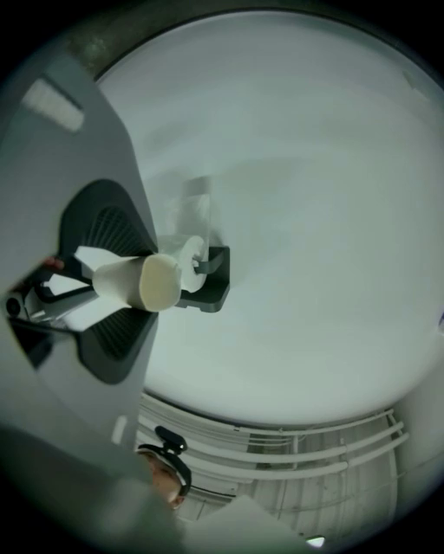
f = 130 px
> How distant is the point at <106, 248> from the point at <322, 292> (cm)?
33.8 centimeters
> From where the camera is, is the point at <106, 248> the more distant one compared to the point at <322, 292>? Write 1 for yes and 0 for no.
0
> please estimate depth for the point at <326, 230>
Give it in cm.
19.8 centimeters
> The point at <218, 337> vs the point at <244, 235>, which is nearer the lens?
The point at <244, 235>
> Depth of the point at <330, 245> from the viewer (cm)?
20.4 centimeters
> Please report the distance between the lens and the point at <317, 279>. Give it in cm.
23.0 centimeters
